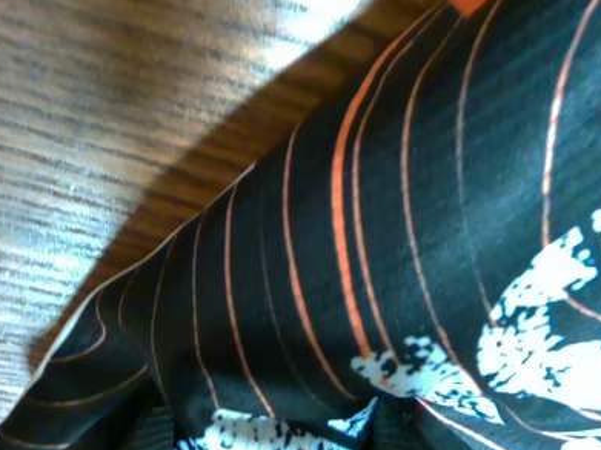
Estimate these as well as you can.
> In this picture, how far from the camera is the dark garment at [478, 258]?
roughly 3.1 inches
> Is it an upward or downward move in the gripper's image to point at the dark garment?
up
